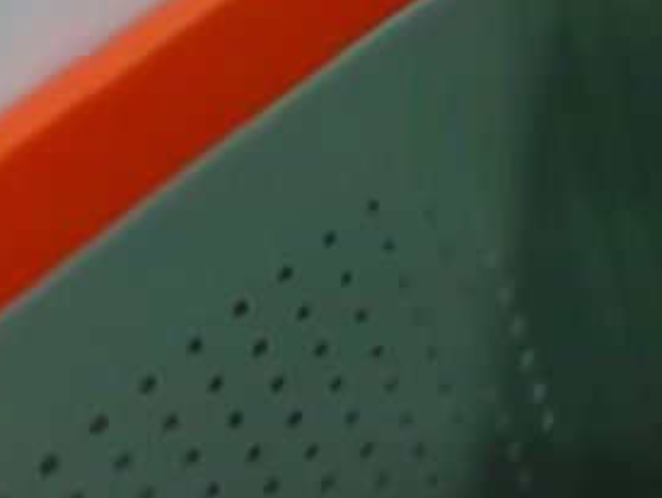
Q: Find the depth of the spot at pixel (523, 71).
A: roughly 271 millimeters
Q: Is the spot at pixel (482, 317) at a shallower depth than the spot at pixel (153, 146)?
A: no
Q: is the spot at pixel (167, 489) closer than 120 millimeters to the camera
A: no
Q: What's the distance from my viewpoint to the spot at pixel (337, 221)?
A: roughly 259 millimeters
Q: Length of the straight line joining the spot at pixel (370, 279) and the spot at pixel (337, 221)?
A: roughly 16 millimeters
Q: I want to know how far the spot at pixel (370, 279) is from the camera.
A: roughly 270 millimeters
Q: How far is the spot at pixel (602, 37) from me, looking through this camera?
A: roughly 270 millimeters
